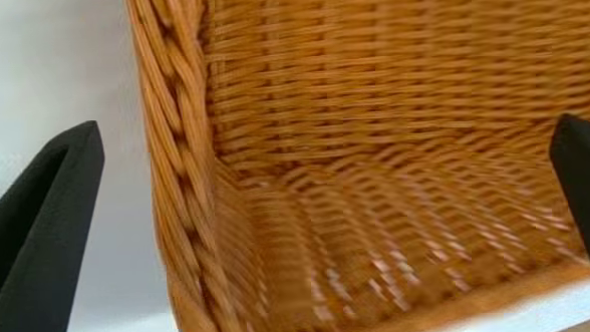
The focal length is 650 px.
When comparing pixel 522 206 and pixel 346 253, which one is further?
pixel 522 206

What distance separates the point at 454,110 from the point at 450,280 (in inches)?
3.58

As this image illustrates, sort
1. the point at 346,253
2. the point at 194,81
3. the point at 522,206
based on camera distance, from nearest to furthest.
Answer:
the point at 194,81 < the point at 346,253 < the point at 522,206

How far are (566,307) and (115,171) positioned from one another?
0.877 ft

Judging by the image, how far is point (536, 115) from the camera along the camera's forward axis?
303 millimetres

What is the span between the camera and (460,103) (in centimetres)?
28.8

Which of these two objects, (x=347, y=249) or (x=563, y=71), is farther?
(x=563, y=71)

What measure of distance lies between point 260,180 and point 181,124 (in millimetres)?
100

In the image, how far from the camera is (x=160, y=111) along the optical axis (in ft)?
0.53

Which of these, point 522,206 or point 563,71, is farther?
point 563,71

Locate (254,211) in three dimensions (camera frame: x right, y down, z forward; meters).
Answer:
(-0.016, 0.017, 0.248)

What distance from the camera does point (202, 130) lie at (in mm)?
169

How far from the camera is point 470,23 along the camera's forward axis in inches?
10.90

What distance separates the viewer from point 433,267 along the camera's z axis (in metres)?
0.23

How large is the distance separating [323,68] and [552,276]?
11.6 cm

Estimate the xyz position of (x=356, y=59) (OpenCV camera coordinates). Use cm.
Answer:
(2.5, -4.3, 26.3)

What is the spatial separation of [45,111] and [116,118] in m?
0.03

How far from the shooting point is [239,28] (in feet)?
0.80

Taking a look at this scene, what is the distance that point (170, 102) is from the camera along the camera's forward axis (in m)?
0.16

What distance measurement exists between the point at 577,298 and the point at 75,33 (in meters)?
0.30

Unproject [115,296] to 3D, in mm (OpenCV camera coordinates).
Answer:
(-73, 53, 262)

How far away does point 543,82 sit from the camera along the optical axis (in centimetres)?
30.1

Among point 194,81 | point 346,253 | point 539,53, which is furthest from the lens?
point 539,53
